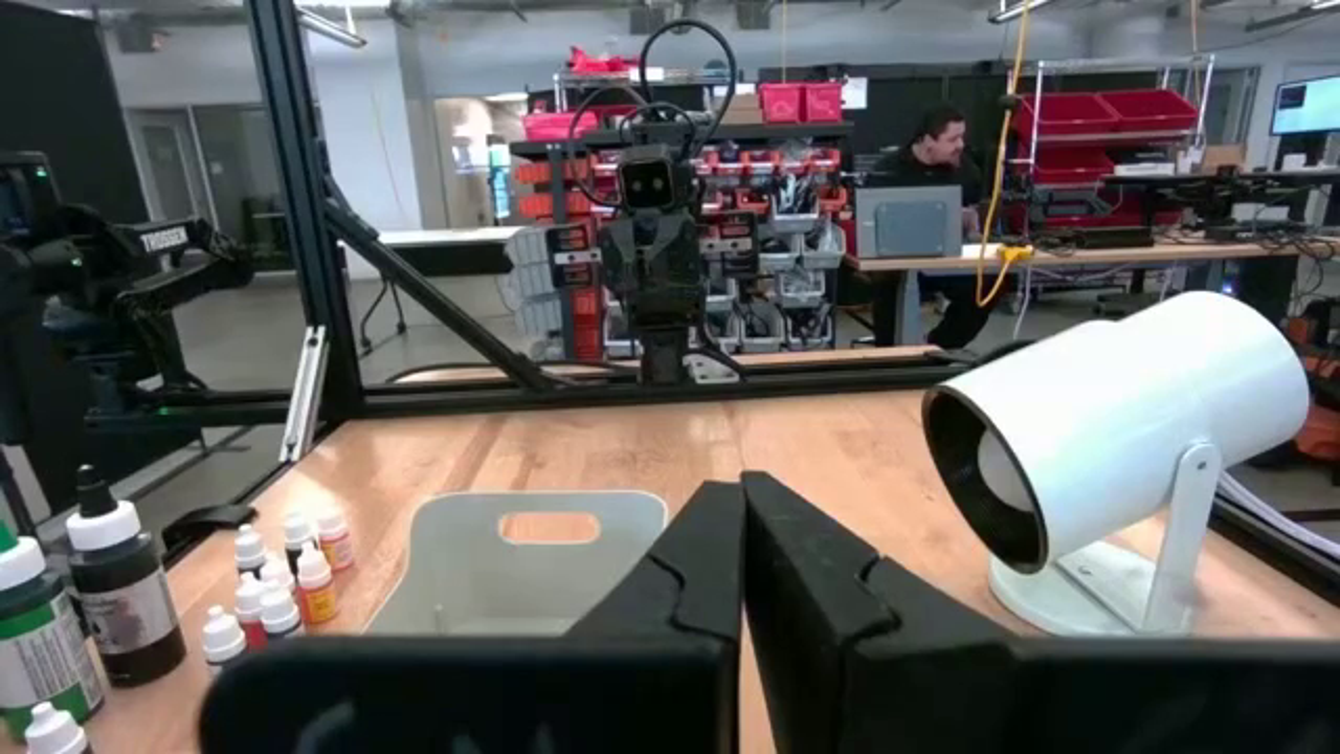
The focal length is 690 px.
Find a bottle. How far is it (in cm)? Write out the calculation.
Position in the image: (118, 577)
Endpoints: (82, 468), (152, 679)
Apparent size = sqrt((152 - 82)^2 + (679 - 468)^2) = 222 px
True size ≈ 11.7 cm
Distance = focal length * true size / apparent size = 690 * 11.7 / 222 = 36.4 cm
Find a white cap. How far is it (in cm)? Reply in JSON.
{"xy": [225, 639], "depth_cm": 34.3}
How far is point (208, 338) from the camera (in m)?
3.768
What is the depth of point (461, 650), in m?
0.036
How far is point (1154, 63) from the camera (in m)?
4.169
